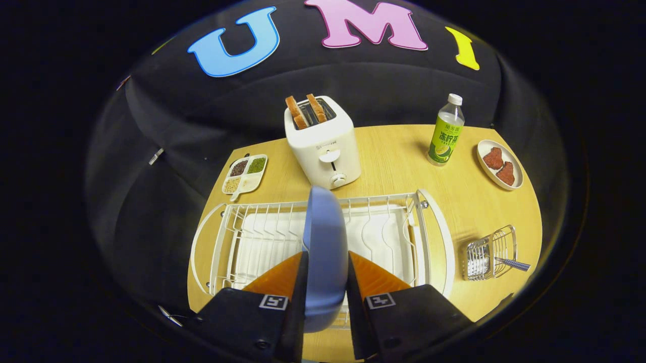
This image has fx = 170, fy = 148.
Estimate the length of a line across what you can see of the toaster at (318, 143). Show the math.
True size ≈ 11.3 cm
Edge pixels: (293, 153), (354, 131)
Size in the image = √((354 − 293)² + (153 − 131)²) = 65 px
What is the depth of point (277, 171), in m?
0.456
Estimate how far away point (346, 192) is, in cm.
36.7
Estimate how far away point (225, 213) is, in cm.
30.8
